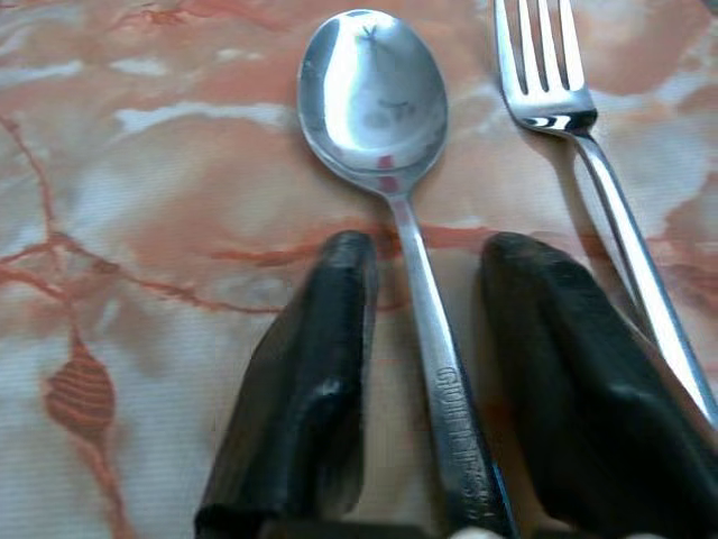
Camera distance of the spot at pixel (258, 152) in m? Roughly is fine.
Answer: Around 0.13 m.
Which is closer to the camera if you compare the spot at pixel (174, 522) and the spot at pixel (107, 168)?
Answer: The spot at pixel (174, 522).
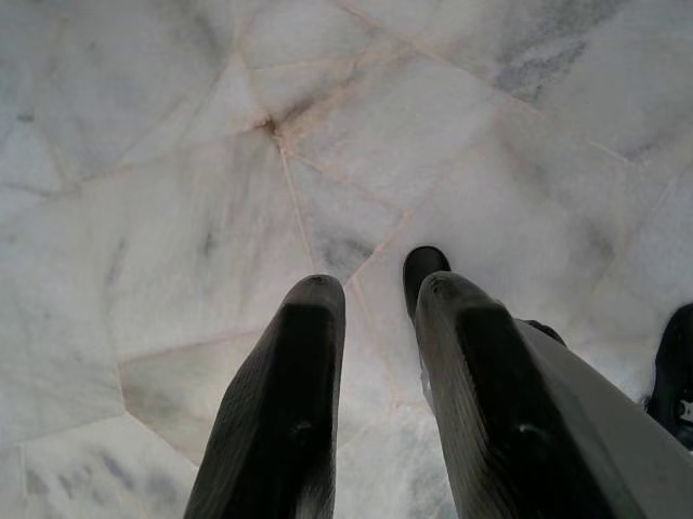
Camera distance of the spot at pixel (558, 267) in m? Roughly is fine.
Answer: Around 0.62 m.
